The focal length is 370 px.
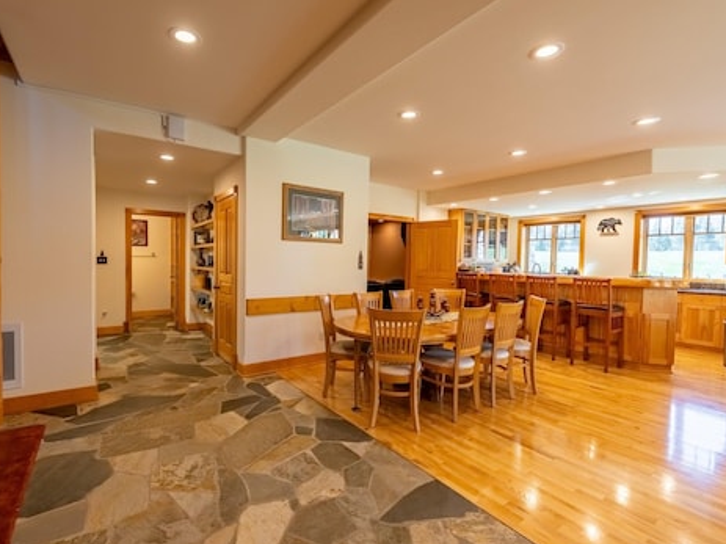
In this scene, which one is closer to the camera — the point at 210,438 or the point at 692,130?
the point at 210,438

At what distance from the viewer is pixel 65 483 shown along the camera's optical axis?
187 centimetres

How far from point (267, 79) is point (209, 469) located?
2.64 m

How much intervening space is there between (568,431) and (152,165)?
4.77 meters

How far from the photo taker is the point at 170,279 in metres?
6.91

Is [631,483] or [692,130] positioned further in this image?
[692,130]

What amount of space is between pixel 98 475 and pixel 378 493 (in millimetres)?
1607

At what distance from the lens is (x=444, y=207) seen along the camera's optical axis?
22.0 ft

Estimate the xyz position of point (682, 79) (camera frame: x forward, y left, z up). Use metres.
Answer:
(2.75, -2.15, 1.32)

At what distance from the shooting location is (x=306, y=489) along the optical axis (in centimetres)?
201

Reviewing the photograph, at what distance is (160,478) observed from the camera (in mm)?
1992

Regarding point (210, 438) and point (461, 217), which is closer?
point (210, 438)

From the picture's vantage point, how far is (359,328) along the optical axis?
3069 millimetres

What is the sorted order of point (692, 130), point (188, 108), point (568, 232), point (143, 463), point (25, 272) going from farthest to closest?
point (568, 232) → point (692, 130) → point (188, 108) → point (25, 272) → point (143, 463)

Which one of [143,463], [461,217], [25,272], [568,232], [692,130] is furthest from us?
[568,232]

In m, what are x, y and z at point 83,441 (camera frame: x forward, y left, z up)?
(2.30, 1.90, -1.15)

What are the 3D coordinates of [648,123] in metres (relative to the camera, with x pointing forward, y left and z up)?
(3.57, -2.51, 1.33)

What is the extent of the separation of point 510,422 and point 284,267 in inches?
100

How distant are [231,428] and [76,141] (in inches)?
104

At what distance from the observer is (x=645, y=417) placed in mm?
3251

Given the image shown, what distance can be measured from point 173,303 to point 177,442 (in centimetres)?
490

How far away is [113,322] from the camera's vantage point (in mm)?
5493

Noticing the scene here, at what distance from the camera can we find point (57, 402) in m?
2.76
